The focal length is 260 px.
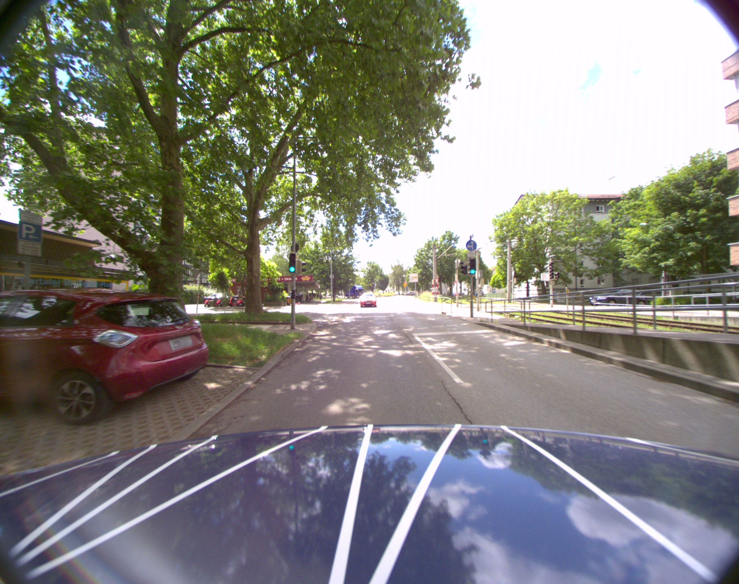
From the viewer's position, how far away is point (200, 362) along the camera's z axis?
4209 mm

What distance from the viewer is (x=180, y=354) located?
382 cm

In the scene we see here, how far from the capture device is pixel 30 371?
9.42 ft

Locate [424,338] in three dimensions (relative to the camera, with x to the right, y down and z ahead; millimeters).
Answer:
(1896, 1556, 9233)

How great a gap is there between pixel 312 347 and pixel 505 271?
3561cm

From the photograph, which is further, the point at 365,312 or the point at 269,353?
the point at 365,312

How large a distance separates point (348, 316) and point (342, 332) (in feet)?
23.2

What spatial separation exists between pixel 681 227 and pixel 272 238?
1284 inches

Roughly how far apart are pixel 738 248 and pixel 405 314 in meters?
19.6

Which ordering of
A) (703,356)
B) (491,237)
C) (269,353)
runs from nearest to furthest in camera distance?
1. (703,356)
2. (269,353)
3. (491,237)

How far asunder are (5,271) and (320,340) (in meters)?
11.3

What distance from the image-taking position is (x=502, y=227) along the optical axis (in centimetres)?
3259

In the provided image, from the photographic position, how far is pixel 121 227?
549 centimetres

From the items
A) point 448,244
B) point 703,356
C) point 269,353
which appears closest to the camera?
point 703,356

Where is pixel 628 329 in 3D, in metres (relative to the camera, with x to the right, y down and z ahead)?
(10.25, 1.38, 10.32)

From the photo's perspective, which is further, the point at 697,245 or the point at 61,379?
the point at 697,245

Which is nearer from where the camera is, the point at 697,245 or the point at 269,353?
the point at 269,353

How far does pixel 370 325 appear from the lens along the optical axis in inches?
528

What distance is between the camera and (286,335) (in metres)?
10.3

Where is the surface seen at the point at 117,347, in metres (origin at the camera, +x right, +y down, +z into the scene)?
(-3.04, 0.63, 3.11)

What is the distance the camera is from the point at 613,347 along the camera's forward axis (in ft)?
17.0

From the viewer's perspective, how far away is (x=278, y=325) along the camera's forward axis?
12292mm

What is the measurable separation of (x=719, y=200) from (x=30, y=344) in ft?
101
